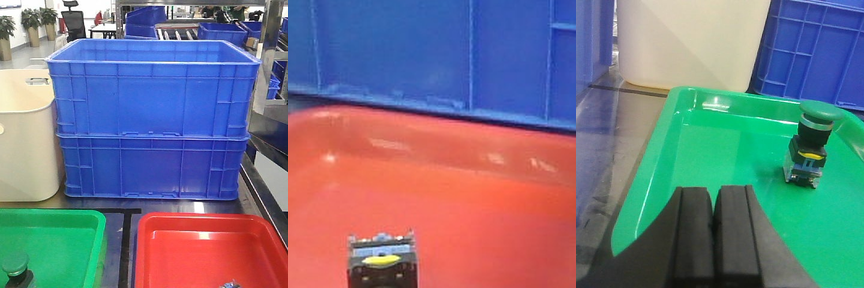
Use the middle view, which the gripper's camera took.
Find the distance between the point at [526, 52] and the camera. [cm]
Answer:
52.7 centimeters
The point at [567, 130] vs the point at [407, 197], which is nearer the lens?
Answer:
The point at [407, 197]
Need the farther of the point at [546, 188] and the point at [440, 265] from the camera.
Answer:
The point at [546, 188]
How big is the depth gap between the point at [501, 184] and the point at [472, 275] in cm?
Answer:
9.7 centimeters
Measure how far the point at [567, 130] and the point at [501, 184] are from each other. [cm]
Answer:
11.4 centimeters
